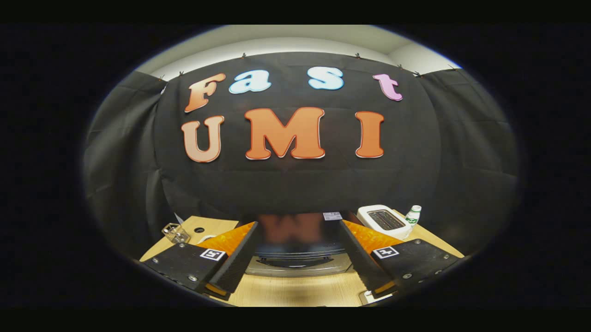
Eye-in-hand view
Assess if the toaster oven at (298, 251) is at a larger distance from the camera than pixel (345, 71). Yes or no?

No.

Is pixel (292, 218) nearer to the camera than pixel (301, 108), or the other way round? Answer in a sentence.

It looks like pixel (292, 218) is nearer.

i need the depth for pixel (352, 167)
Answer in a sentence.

The depth is 29.5 inches.

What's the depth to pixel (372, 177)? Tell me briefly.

Roughly 29.9 inches from the viewpoint.

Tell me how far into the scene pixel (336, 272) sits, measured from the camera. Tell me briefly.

Approximately 12.2 inches.

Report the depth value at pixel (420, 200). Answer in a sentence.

The camera is 31.0 inches from pixel (420, 200).

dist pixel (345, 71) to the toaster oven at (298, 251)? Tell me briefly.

Straight line: 37.1 inches.

